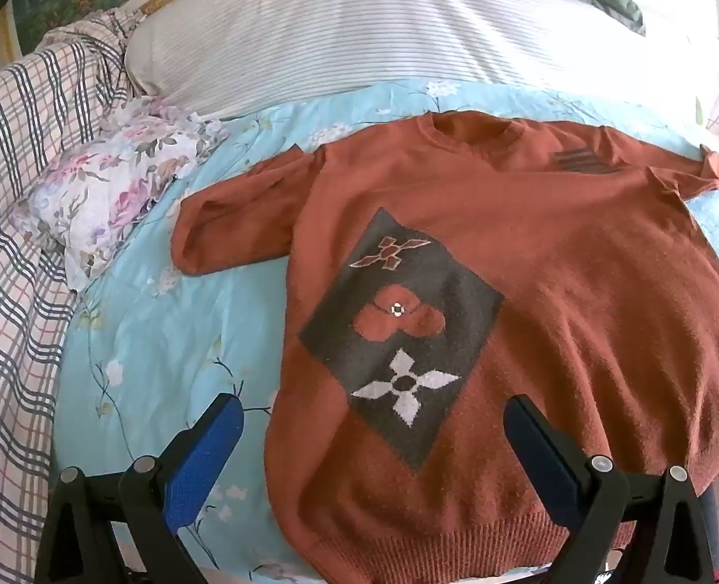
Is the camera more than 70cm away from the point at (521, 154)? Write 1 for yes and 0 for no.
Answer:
0
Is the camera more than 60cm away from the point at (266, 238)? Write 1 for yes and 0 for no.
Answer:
0
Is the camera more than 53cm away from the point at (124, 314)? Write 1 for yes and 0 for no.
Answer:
0
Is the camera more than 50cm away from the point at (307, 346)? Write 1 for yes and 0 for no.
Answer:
0
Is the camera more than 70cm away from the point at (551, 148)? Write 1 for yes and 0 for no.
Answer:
0
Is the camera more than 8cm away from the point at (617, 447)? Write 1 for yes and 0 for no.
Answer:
1
